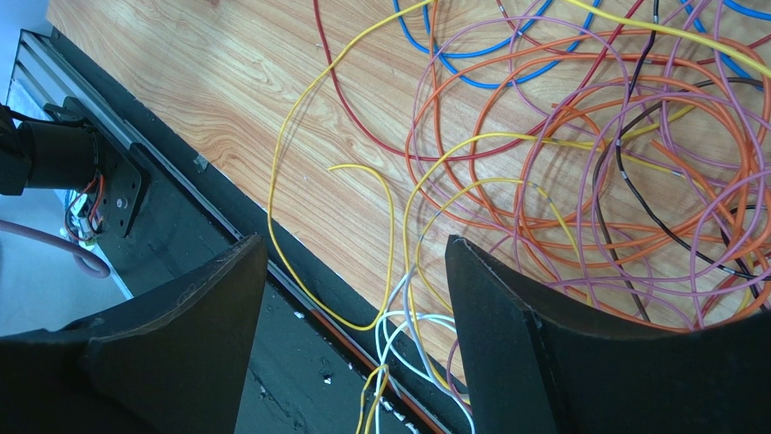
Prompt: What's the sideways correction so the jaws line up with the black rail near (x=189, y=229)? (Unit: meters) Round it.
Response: The sideways correction needed to align the end effector with the black rail near (x=189, y=229) is 0.14 meters left.

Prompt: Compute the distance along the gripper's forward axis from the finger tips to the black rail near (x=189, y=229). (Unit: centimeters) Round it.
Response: Along where the gripper points, the separation between its tips and the black rail near (x=189, y=229) is 12 centimeters.

